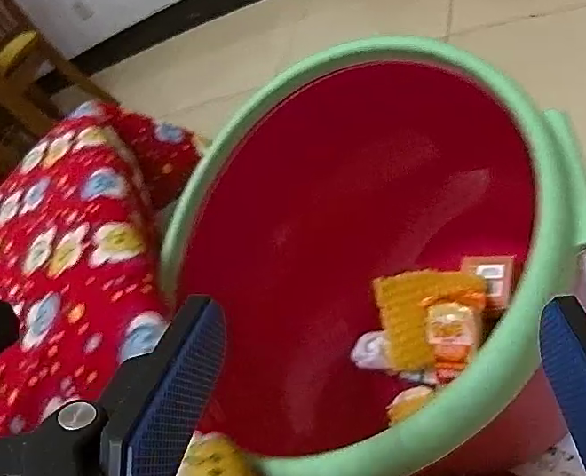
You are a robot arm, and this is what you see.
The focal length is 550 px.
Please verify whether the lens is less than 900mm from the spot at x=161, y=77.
No.
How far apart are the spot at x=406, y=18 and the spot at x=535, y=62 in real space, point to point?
Approximately 415mm.
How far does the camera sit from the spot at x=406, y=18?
Approximately 1238mm.
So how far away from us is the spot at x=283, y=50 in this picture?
Approximately 1477mm.
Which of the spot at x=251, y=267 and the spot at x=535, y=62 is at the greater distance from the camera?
The spot at x=535, y=62.
